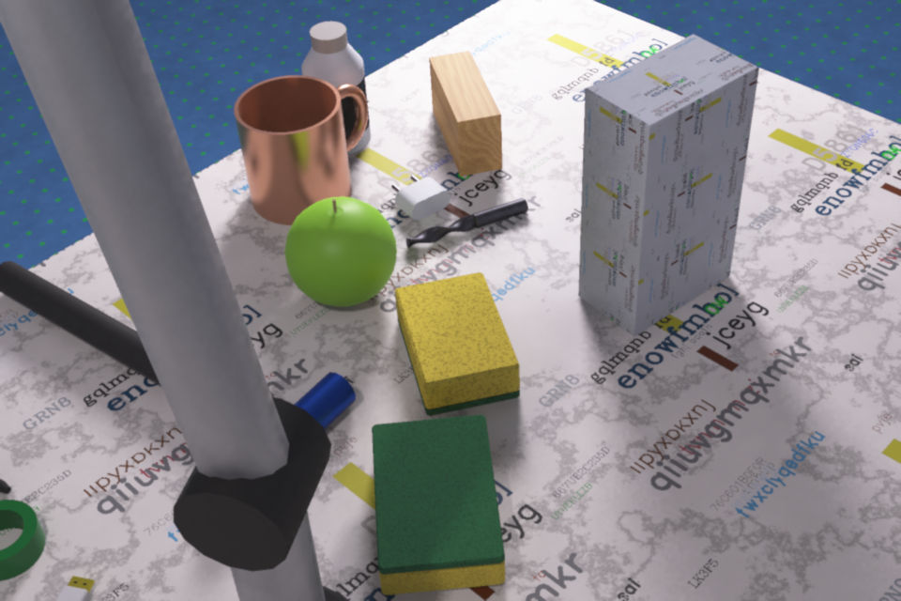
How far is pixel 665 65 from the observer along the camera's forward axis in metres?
0.812

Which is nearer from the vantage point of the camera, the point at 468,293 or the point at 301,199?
the point at 468,293

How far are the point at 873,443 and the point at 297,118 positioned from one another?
0.521 m

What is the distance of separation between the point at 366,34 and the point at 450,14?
21.9 centimetres

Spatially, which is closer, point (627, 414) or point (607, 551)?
point (607, 551)

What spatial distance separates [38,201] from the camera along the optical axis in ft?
8.414

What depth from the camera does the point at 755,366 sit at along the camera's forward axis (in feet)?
2.811

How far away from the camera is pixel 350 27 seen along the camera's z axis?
9.955 feet

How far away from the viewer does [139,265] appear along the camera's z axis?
1.549 feet

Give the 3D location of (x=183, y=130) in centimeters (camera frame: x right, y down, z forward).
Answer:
(-59.4, -37.9, 273.6)

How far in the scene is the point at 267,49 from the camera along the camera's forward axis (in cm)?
297.6

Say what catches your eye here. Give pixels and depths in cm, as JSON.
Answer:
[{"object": "sponge", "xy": [457, 344], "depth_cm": 84.1}]

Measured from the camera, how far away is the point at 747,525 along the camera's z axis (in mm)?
757

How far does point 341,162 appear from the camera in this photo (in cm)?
98.7

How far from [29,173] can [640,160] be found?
2.129 m

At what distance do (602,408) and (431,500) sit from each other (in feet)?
0.497

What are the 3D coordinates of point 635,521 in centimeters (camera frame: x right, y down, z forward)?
(11.5, 13.7, 76.3)
